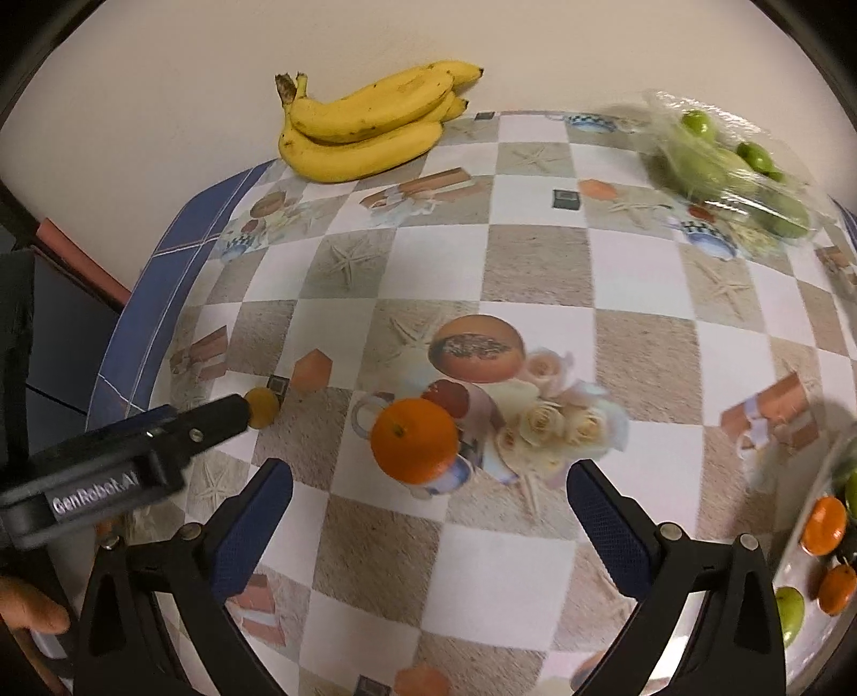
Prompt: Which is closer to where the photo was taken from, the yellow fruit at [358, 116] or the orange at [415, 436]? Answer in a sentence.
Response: Comparing how far the yellow fruit at [358, 116] and the orange at [415, 436] are from the camera, the nearer is the orange.

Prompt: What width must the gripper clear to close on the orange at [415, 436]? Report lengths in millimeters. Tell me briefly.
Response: The estimated width of the orange at [415, 436] is 38 millimeters.

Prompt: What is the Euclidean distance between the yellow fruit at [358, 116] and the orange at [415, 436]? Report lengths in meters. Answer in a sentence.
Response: The yellow fruit at [358, 116] and the orange at [415, 436] sit about 0.270 meters from each other.

